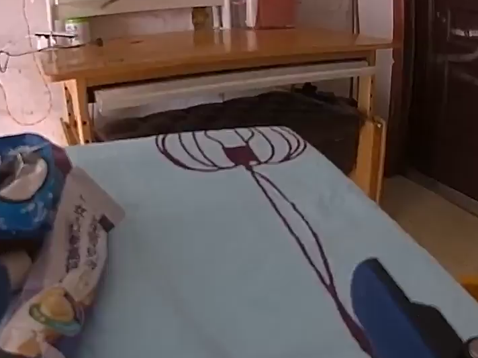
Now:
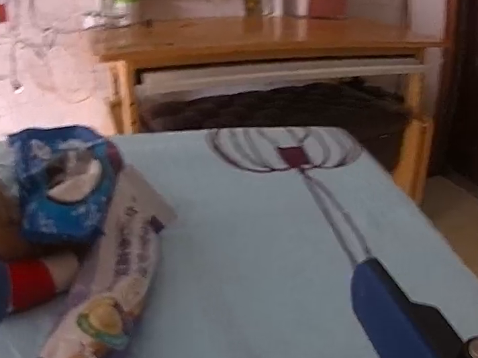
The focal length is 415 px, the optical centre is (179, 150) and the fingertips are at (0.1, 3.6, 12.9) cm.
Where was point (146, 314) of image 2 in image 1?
[97, 304]
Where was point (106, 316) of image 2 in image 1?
[57, 305]
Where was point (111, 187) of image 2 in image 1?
[58, 186]
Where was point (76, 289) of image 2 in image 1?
[29, 284]
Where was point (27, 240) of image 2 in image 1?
out of view
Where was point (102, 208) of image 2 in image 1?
[49, 205]
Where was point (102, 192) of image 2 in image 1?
[48, 189]
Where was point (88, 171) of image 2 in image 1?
[35, 170]
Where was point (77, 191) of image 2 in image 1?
[25, 190]
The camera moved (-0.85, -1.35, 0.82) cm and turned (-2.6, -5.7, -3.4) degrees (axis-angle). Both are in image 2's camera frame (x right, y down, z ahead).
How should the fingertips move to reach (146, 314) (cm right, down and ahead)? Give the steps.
In image 1: (97, 304)
Lens distortion: noticeable, but triangulation still works here
With the camera's turn undone = (97, 304) rotated by (2.6, 5.7, 3.4) degrees = (132, 277)
Shift in y = 277 - 314 = -37 px
Pixels from centre = 277 - 150 = 127 px
Depth = (focal length · move down - pixels from centre · move ahead) / shift = (415 · (-1.35) - 127 · 0.82) / (-37) = (-560.25 - 104.14) / (-37) = -664.39 / (-37) = 18.0 cm
Right of the camera ≈ -1.5 cm
Down from the camera ≈ 7.5 cm
Offset = (right, down, depth) - fingertips = (-1.5, 7.5, 18.0) - (0.1, 3.6, 12.9) = (-1.6, 3.9, 5.1) cm
Would closing now pinch that exact spot? no
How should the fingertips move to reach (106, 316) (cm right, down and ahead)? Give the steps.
In image 1: (57, 305)
Lens distortion: noticeable, but triangulation still works here
With the camera's turn undone = (57, 305) rotated by (2.6, 5.7, 3.4) degrees = (94, 274)
Shift in y = 274 - 316 = -42 px
Pixels from centre = 274 - 150 = 124 px
Depth = (focal length · move down - pixels from centre · move ahead) / shift = (415 · (-1.35) - 124 · 0.82) / (-42) = (-560.25 - 101.68) / (-42) = -661.93 / (-42) = 15.8 cm
Right of the camera ≈ -3.0 cm
Down from the camera ≈ 6.8 cm
Offset = (right, down, depth) - fingertips = (-3.0, 6.8, 15.8) - (0.1, 3.6, 12.9) = (-3.1, 3.2, 2.9) cm
Would closing now pinch that exact spot? no
